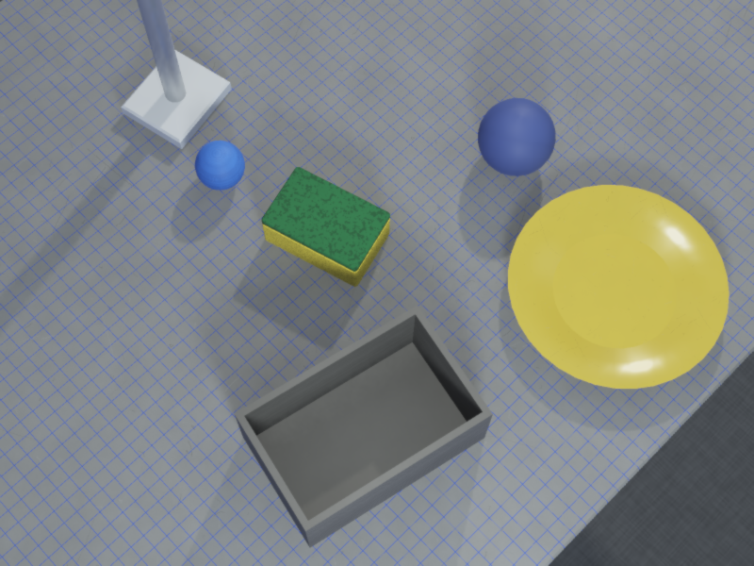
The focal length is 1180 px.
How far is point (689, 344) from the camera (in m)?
0.961
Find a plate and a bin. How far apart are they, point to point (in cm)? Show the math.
Plate: at (618, 287), depth ≈ 99.1 cm
Bin: at (364, 424), depth ≈ 94.5 cm
Offset across the image ≈ 24.0 cm
Depth offset = 99.1 - 94.5 = 4.6 cm
Distance = sqrt(offset across the image^2 + depth offset^2) = sqrt(24.0^2 + 4.6^2) = 24.4 cm
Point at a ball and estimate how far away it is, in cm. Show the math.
Pixel: (516, 137)
Edges: (478, 137), (555, 137)
Apparent span = 555 - 478 = 77 px
Actual span ≈ 6.5 cm
Distance = focal length * actual span / apparent span = 1180 * 6.5 / 77 = 99.6 cm
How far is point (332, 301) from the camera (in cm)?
98.9
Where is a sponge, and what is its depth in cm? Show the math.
Pixel: (326, 225)
Edges: (275, 199), (377, 252)
Apparent span = sqrt((377 - 275)^2 + (252 - 199)^2) = 115 px
Actual span ≈ 9.6 cm
Distance = focal length * actual span / apparent span = 1180 * 9.6 / 115 = 98.5 cm
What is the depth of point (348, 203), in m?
0.981
